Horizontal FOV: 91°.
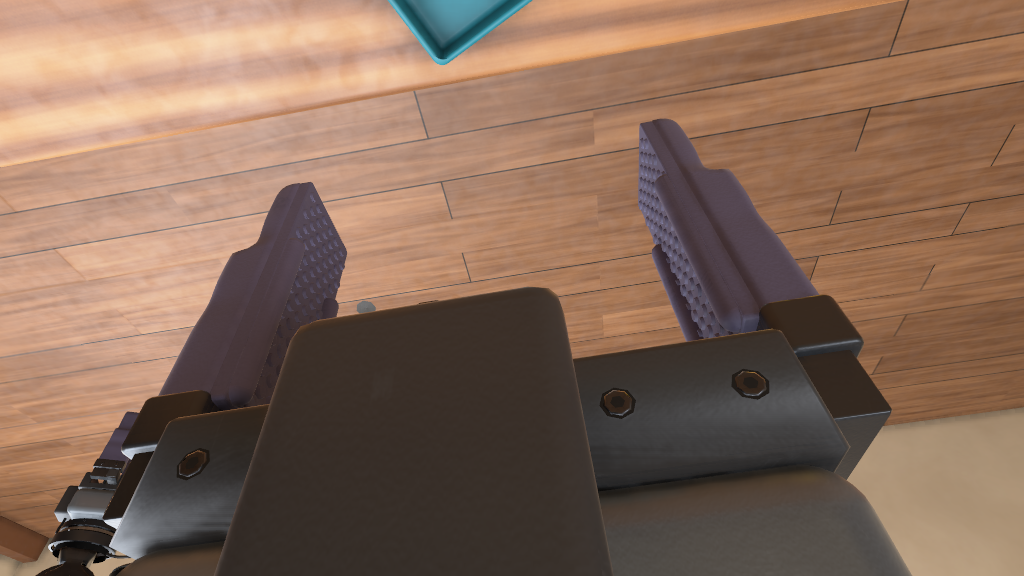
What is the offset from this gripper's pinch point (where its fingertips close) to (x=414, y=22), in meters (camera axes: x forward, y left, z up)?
(0.230, 0.065, 0.172)

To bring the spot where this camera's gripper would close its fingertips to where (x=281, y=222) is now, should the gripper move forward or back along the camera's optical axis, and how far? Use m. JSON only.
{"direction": "back", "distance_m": 0.021}

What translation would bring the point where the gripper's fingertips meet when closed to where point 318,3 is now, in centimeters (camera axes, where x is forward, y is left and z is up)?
(23.7, 14.0, 19.0)

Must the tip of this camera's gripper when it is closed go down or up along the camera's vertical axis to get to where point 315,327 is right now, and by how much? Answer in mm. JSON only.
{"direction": "down", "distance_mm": 34}

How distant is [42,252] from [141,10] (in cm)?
154.6

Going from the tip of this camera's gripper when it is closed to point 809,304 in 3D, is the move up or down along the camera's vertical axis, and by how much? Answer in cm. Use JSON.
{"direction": "down", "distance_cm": 3.2}

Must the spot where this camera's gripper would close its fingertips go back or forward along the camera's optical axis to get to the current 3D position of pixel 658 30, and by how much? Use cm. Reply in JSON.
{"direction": "forward", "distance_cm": 26.7}

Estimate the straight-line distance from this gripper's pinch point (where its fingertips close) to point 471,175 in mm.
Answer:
1276

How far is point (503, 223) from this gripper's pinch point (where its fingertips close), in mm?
1371

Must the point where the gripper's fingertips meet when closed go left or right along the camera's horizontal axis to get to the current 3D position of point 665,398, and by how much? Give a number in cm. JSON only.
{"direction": "right", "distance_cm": 3.0}

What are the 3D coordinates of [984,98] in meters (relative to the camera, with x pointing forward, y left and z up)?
(1.334, -1.239, 0.497)

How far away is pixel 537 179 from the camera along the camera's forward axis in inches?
55.84

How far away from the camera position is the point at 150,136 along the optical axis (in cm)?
45.8

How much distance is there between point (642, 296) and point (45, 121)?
159.4 centimetres

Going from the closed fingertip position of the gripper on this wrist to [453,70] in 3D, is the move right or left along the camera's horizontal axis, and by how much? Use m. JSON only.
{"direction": "left", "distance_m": 0.041}

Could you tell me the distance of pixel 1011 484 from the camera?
2261mm

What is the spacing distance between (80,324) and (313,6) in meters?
1.858

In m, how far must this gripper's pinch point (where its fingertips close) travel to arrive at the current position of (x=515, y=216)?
1.358

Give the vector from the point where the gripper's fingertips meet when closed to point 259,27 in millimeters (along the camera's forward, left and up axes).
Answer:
(246, 190, 176)

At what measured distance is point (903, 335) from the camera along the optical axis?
202.5 cm
